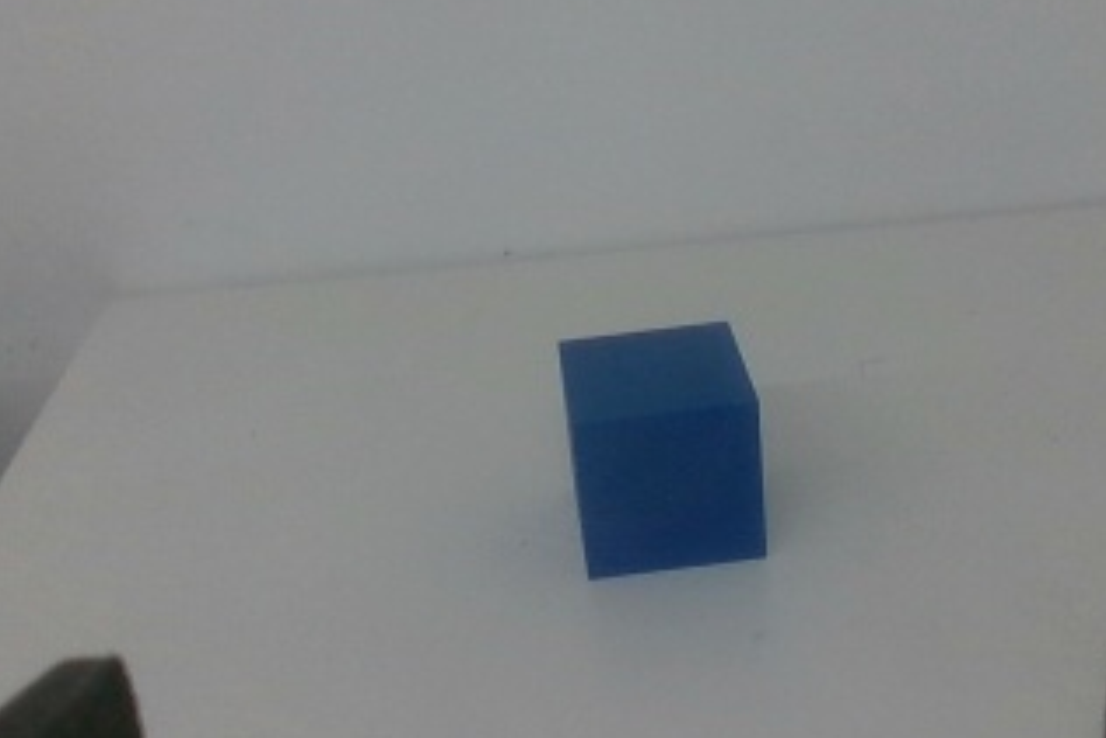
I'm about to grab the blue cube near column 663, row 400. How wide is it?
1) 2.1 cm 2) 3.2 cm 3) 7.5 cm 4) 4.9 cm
4) 4.9 cm
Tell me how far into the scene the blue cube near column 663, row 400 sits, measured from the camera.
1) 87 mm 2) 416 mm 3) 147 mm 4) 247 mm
2) 416 mm
